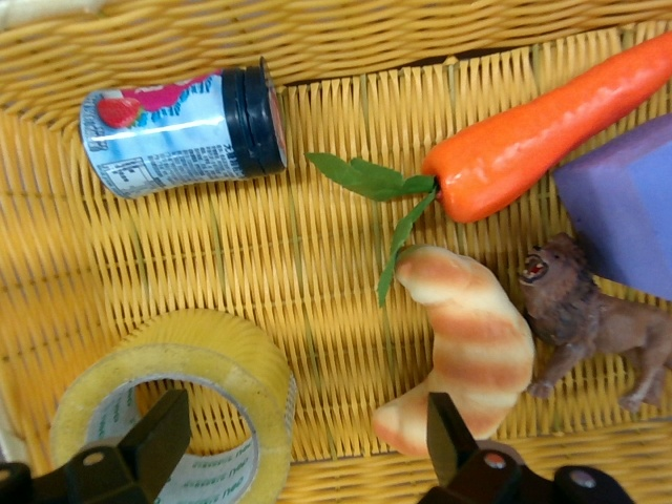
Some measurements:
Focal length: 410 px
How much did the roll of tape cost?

Can't tell from the photo.

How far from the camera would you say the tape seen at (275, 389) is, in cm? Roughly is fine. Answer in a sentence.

Measured from the camera, the tape seen at (275, 389) is 20 cm away.

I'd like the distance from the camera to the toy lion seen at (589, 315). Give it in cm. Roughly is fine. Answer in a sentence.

From where the picture was taken, the toy lion seen at (589, 315) is about 19 cm away.

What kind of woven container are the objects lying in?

Basket

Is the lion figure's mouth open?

Yes, it's open.

